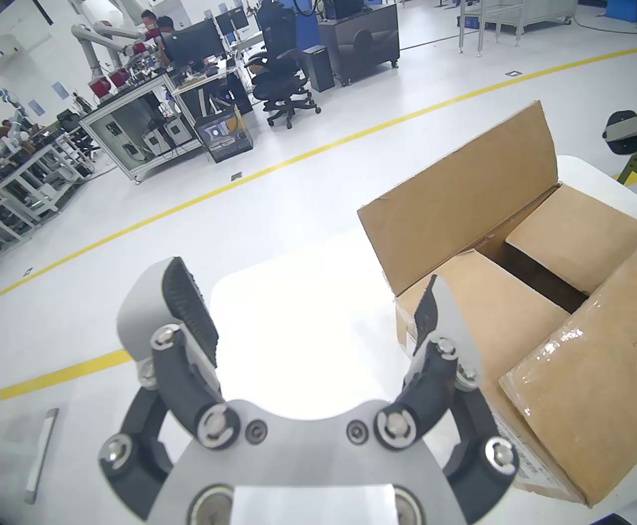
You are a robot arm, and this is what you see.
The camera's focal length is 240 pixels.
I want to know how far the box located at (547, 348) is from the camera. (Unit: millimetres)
210 millimetres

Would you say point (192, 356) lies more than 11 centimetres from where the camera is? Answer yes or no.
No

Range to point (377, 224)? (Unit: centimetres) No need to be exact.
28 centimetres

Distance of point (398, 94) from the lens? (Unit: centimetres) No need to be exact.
248 centimetres

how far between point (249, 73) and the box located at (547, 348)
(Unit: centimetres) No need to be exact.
453 centimetres

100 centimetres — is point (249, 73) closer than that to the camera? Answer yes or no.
No

